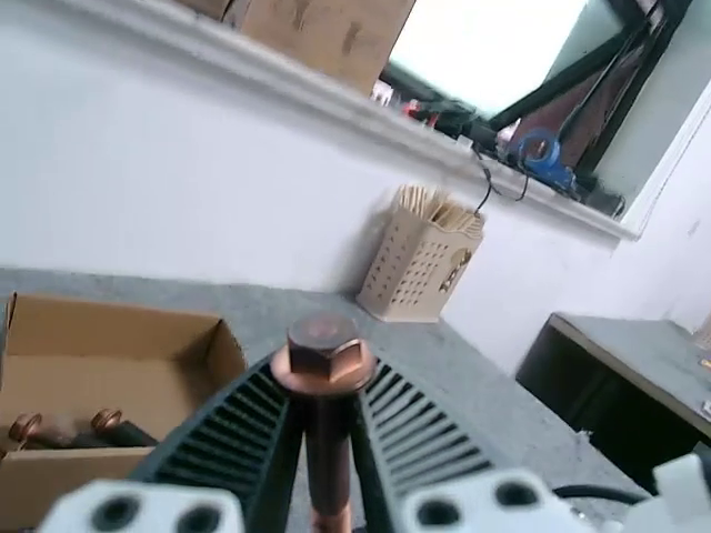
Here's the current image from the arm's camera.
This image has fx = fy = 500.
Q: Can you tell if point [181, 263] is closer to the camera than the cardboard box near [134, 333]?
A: No
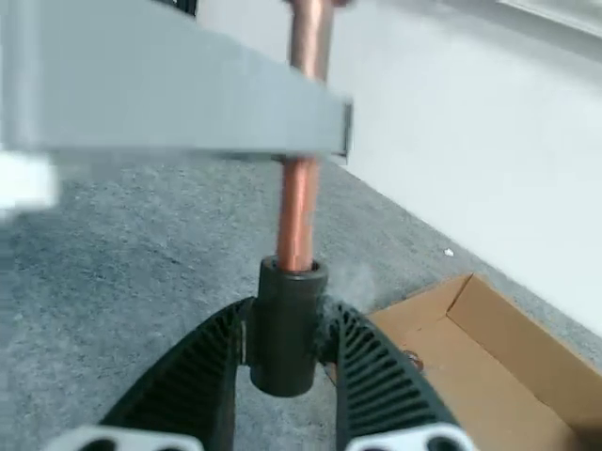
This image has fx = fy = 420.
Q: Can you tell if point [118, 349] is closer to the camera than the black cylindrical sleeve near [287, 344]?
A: No
